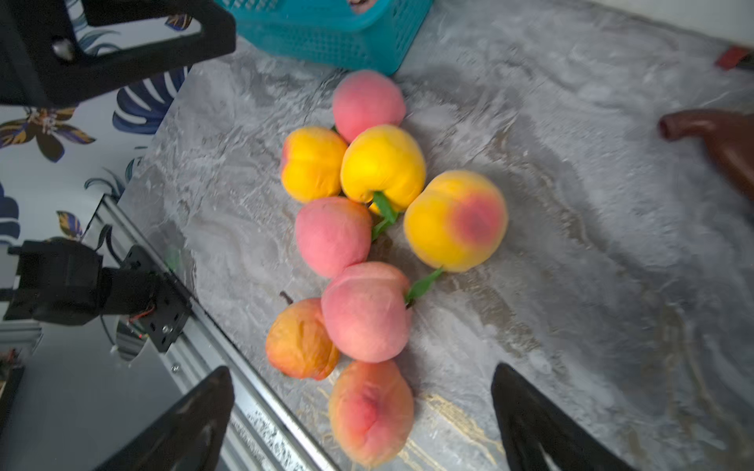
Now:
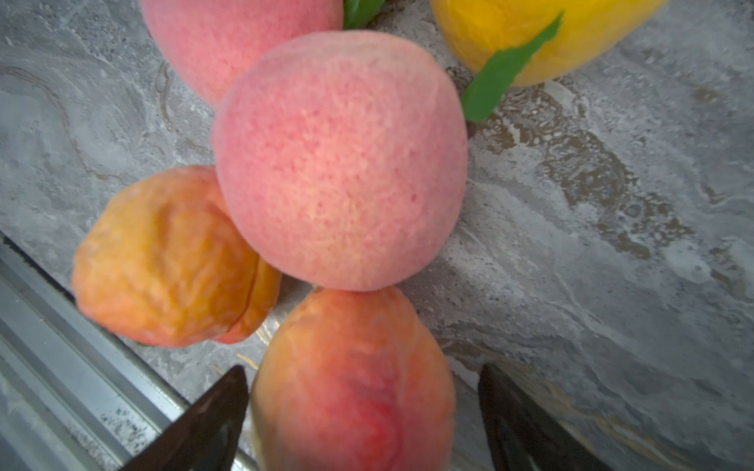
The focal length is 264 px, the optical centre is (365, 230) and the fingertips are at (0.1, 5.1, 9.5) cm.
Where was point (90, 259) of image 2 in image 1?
[277, 340]
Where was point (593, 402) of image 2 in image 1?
[494, 434]
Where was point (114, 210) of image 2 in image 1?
[284, 320]
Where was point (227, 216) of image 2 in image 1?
[322, 324]
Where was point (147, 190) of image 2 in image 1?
[295, 314]
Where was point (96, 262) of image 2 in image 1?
[280, 342]
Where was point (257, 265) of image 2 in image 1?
[332, 344]
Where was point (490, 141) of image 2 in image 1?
[444, 286]
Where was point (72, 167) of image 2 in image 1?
[240, 276]
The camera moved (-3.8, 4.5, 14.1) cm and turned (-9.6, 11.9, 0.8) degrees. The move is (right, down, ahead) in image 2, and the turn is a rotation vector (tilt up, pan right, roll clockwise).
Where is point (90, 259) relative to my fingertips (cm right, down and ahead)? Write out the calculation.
Same point in image 1: (277, 340)
Lens distortion: small
Corrected for the turn = (277, 340) rotated by (9.6, -11.9, -0.8) degrees = (219, 300)
Shift in x = 219 − 90 = 129 px
Pixels from centre = 219 − 365 = -146 px
Depth = (focal length × move right − pixels from centre × move ahead) ÷ shift = (264 × (-3.8) − (-146) × 14.1) ÷ 129 = (-1003.2 − (-2058.6)) ÷ 129 = 1055.4 ÷ 129 = 8.2 cm
Right of the camera = (x − centre x) × depth ÷ focal length = (90 − 365) × 8.2 ÷ 264 = -8.5 cm
Down from the camera = (y − centre y) × depth ÷ focal length = (259 − 230) × 8.2 ÷ 264 = 0.9 cm
Offset = (right, down, depth) − fingertips = (-8.5, 0.9, 8.2) − (0.1, 5.1, 9.5) = (-8.6, -4.2, -1.3) cm
Between the fingers? no
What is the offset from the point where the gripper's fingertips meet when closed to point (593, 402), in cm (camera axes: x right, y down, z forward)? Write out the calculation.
Same point in image 1: (494, 434)
Lens distortion: small
Corrected for the turn = (494, 434) rotated by (9.6, -11.9, -0.8) degrees = (425, 359)
Shift in x = 425 − 593 = -168 px
Pixels from centre = 425 − 365 = 60 px
Depth = (focal length × move right − pixels from centre × move ahead) ÷ shift = (264 × (-3.8) − 60 × 14.1) ÷ (-168) = (-1003.2 − 846) ÷ (-168) = -1849.2 ÷ (-168) = 11.0 cm
Right of the camera ≈ 9.5 cm
Down from the camera ≈ 6.7 cm
Offset = (right, down, depth) − fingertips = (9.5, 6.7, 11.0) − (0.1, 5.1, 9.5) = (9.4, 1.6, 1.5) cm
Between the fingers? no
